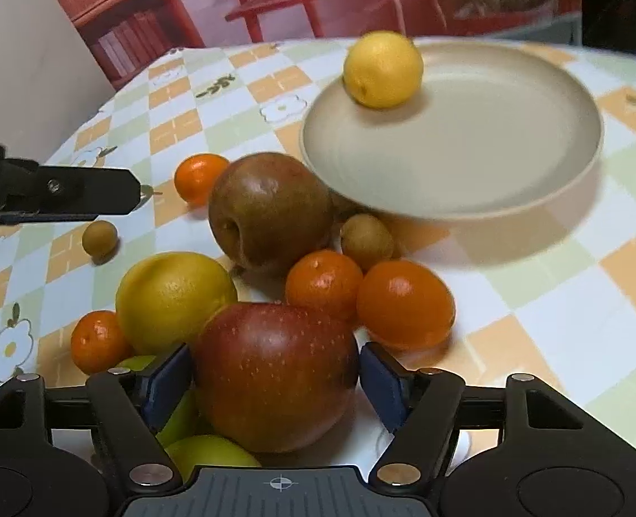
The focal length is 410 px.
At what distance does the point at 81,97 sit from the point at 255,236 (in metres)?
1.140

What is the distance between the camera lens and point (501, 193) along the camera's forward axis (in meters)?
0.221

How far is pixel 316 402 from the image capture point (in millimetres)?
122

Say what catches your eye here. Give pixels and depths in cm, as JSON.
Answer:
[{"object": "red apple", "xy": [276, 378], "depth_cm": 11.8}, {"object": "green fruit", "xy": [205, 456], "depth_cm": 12.0}, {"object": "beige plate", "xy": [493, 175], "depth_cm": 23.1}]

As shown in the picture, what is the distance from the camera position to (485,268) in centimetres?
20.0

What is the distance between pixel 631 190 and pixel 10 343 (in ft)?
1.470

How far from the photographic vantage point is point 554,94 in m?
0.244

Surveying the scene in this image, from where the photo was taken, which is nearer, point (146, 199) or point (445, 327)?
point (445, 327)

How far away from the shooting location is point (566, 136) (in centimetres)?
22.7

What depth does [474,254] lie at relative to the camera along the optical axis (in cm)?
20.7

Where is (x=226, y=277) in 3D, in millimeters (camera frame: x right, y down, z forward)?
(-44, 9, 199)

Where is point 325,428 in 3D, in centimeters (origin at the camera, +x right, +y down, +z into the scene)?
(0.3, 5.5, 13.0)

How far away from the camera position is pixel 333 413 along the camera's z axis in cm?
12.8

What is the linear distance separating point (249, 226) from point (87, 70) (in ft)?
3.633

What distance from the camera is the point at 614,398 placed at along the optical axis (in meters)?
0.138

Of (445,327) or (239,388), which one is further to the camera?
(445,327)

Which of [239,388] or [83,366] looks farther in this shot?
[83,366]

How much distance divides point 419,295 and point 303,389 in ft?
0.230
